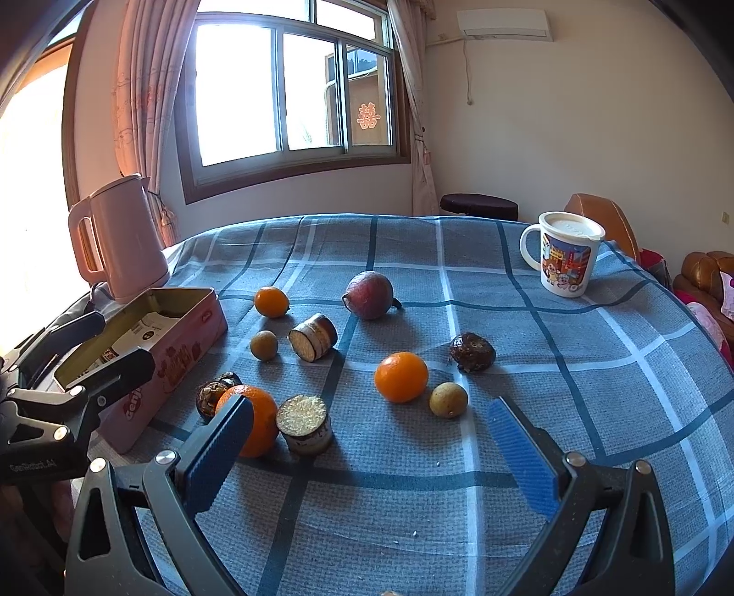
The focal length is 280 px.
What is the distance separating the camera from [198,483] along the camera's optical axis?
61 mm

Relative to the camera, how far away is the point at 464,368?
0.727 feet

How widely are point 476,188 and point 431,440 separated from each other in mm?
2541

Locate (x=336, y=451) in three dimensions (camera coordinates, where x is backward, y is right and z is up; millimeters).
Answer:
(-171, -22, -90)

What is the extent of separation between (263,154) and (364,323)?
1.424m

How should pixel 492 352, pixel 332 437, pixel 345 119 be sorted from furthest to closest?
pixel 345 119 → pixel 492 352 → pixel 332 437

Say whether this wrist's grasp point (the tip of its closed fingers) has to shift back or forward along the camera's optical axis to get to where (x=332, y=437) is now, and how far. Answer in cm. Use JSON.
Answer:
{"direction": "forward", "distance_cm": 4.9}

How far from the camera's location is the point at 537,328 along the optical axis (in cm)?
26.6

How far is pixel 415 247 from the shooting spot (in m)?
0.423

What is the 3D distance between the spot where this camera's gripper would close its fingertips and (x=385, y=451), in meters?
0.065

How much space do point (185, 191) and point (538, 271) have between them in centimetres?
132.8

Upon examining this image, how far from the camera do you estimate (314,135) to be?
1.527 meters

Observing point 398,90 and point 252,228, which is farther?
point 398,90

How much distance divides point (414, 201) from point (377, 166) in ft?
1.844

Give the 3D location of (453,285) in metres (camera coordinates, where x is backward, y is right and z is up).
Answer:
(-0.355, 0.109, 0.040)

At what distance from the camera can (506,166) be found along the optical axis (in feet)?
6.386

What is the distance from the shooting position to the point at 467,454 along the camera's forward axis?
158 millimetres

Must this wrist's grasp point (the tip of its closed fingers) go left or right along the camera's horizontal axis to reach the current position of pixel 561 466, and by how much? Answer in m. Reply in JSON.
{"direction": "right", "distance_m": 0.054}

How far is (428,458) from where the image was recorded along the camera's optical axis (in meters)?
0.162

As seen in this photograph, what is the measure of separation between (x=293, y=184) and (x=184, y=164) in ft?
2.120

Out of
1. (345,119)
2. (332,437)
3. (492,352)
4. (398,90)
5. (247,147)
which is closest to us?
(332,437)

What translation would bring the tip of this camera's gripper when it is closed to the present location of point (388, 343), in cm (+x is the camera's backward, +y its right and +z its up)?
(-13.7, 1.7, 1.1)

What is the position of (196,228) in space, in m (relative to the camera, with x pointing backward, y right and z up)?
(-1.077, -0.800, 0.403)

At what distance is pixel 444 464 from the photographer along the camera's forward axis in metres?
0.156

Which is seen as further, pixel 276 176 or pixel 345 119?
pixel 345 119

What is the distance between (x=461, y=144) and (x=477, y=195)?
1.780 ft
